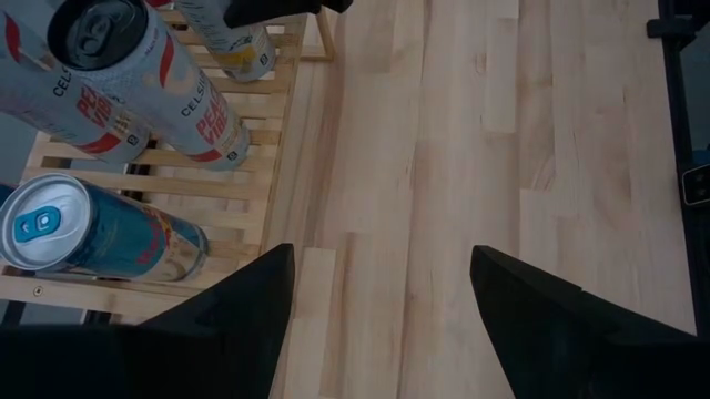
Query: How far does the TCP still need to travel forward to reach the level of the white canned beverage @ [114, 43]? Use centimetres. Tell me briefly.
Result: Something like 10.5 cm.
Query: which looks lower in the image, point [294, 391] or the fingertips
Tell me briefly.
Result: In the image, point [294, 391] appears lower than the fingertips.
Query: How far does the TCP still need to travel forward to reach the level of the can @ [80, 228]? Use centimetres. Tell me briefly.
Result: Something like 6.6 cm.
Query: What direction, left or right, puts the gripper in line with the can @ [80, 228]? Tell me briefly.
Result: Left.
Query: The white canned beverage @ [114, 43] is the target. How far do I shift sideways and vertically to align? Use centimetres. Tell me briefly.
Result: Move 13.7 cm left and 7.0 cm up.
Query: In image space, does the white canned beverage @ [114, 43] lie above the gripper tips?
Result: Yes.
